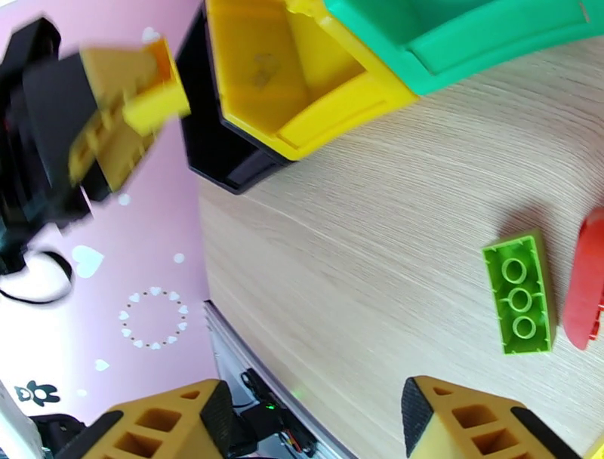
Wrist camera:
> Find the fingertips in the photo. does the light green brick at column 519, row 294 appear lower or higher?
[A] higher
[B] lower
A
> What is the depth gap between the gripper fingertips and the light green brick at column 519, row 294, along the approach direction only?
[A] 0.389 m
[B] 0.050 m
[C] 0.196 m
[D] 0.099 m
B
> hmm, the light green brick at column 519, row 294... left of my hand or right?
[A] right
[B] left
A
